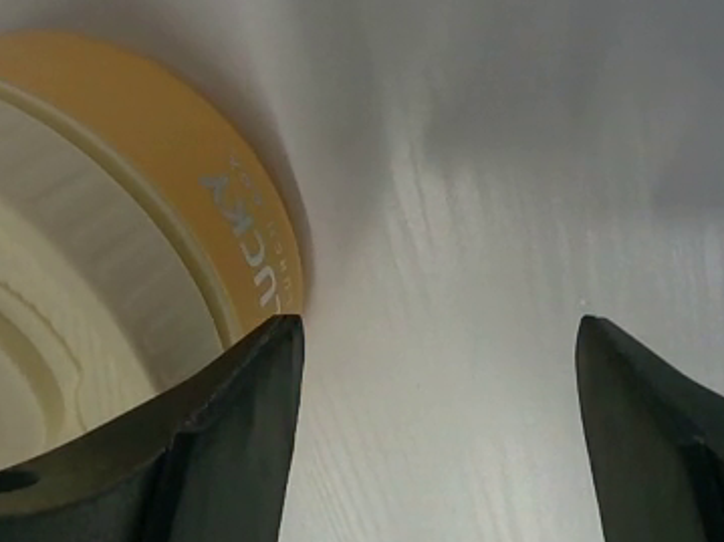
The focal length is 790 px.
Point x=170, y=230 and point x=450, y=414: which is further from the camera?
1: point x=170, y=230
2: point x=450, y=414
2
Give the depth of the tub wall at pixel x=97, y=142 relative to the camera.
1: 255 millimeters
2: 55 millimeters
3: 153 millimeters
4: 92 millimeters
3
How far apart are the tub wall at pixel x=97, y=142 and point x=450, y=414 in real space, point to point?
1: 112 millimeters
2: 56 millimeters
1
